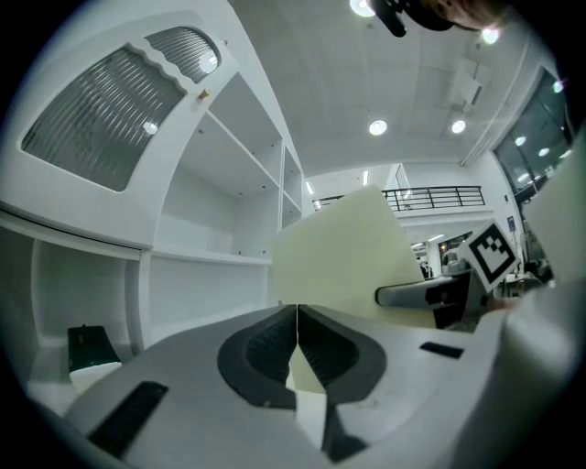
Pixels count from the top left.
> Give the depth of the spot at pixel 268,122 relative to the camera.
1.8ft
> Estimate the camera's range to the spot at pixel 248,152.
1.3ft
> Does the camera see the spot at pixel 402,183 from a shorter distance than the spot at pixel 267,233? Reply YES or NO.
NO
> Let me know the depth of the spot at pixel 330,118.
10.6ft
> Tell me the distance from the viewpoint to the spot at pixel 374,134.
11.3ft
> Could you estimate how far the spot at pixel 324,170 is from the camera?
16.1ft
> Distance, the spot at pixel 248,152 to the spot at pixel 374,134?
16.4ft
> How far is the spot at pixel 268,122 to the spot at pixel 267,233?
1.7ft
